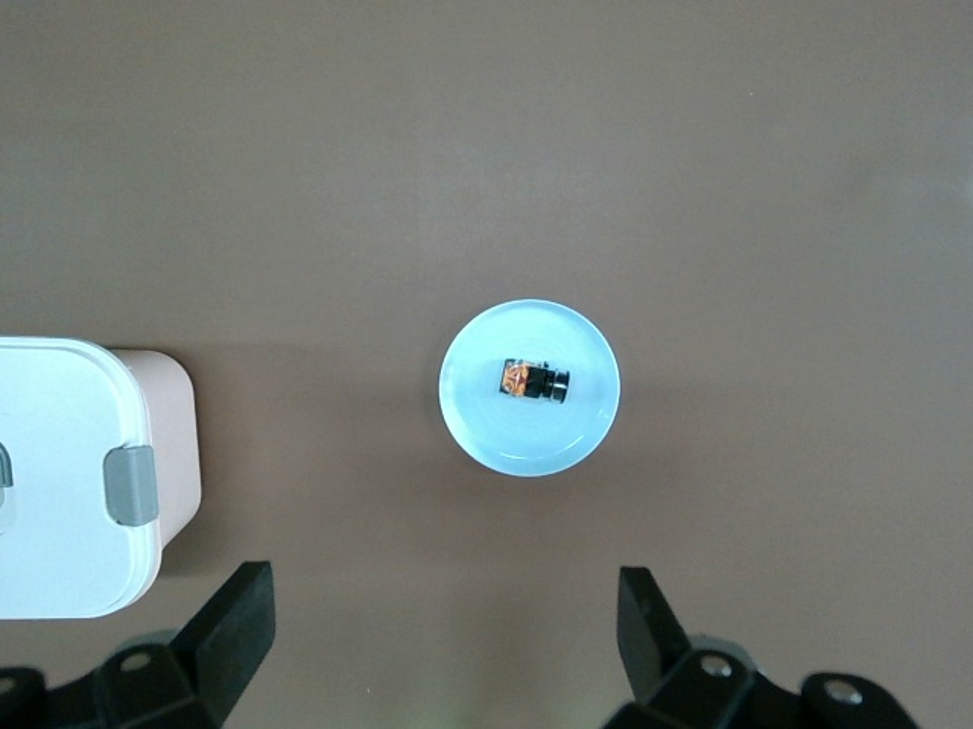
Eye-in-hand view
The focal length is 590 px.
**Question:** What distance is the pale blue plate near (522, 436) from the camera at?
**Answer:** About 24.7 inches from the camera.

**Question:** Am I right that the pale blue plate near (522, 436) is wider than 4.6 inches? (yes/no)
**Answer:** Yes

